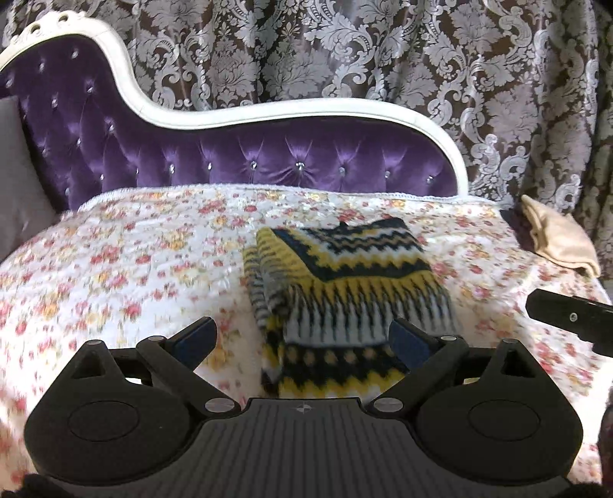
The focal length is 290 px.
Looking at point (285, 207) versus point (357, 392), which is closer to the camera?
point (357, 392)

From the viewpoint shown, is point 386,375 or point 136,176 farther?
point 136,176

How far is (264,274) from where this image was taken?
0.933 ft

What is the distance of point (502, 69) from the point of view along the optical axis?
422 mm

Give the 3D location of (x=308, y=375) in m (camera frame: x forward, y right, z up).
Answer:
(0.212, 0.005, -0.096)

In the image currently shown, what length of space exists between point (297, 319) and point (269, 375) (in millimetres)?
53

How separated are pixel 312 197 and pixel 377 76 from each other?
1.064ft

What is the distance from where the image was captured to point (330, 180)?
0.576 metres

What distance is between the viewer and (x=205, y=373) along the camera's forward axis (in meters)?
0.238

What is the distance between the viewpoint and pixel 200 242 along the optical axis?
41.3cm

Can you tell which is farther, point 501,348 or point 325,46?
point 325,46

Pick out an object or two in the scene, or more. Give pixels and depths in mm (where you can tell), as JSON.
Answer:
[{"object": "floral bedspread", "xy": [127, 261], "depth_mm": 360}, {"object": "grey cushion", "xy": [19, 180]}]

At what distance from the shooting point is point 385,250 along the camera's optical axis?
0.328m

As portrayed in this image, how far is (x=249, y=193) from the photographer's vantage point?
1.798ft

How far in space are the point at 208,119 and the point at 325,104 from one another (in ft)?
0.850

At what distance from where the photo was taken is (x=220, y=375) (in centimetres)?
23.8

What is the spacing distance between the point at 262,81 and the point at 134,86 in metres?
0.317

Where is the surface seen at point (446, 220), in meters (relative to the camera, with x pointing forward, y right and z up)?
(0.522, 0.290, 0.071)
